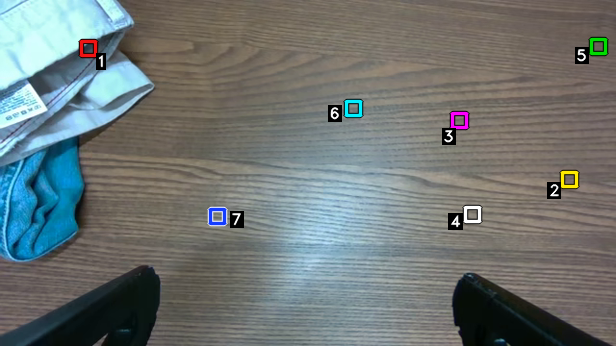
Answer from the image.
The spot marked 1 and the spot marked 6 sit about twenty-three centimetres from each other.
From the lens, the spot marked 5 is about thirty-eight centimetres away.
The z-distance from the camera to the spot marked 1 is twenty-four centimetres.
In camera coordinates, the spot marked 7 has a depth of twenty-seven centimetres.
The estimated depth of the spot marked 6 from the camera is thirty-one centimetres.
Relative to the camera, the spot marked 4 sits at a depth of thirty centimetres.
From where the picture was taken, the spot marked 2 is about thirty-two centimetres away.
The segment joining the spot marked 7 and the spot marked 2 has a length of thirty-six centimetres.
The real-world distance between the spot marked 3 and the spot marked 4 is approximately ten centimetres.
